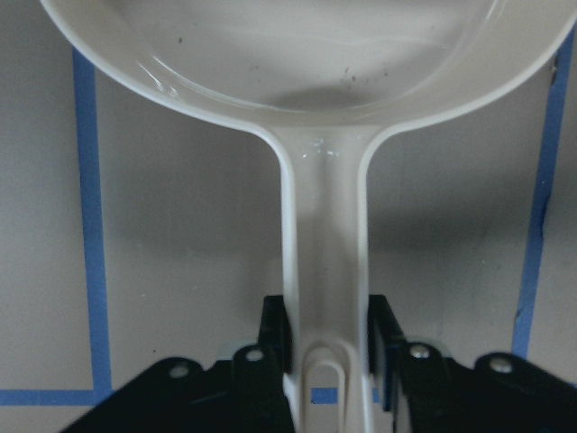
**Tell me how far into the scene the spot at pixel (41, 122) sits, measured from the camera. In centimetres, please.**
20.4

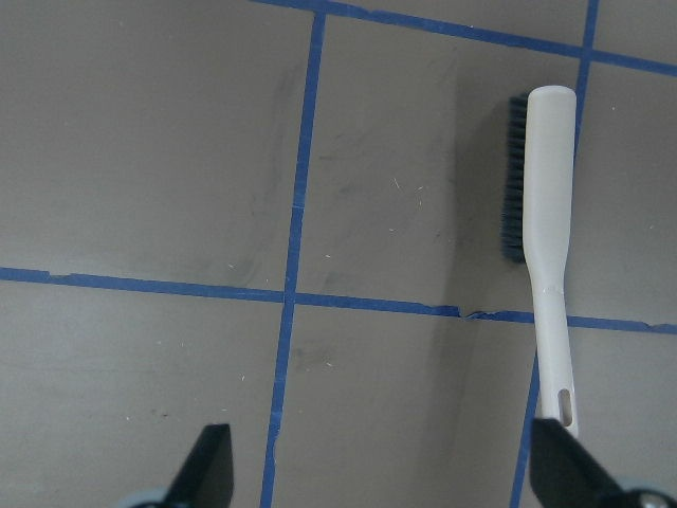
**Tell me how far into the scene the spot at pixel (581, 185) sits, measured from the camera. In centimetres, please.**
43.9

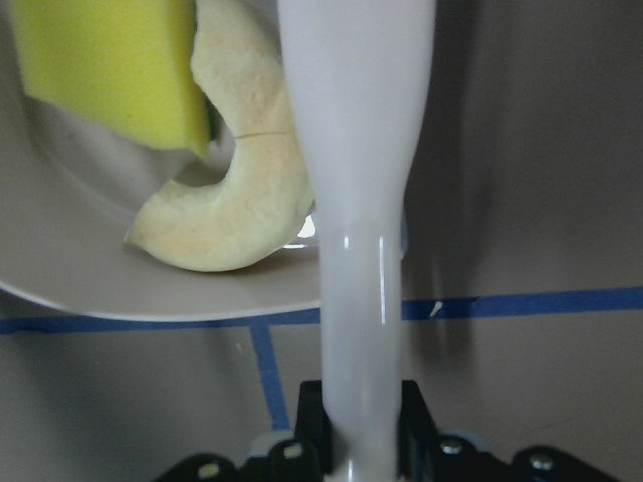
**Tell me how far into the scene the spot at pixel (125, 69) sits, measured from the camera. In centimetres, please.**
16.5

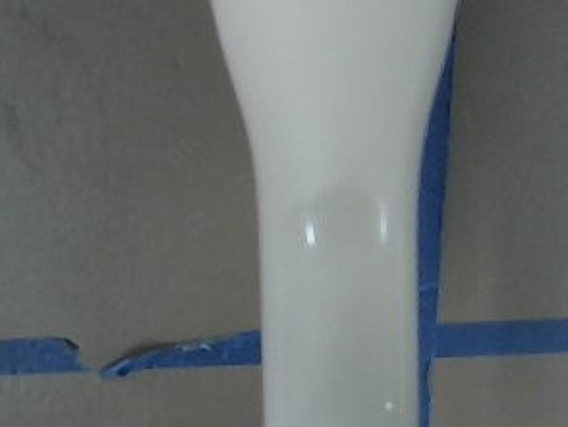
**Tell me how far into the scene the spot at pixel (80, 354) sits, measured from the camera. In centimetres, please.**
21.8

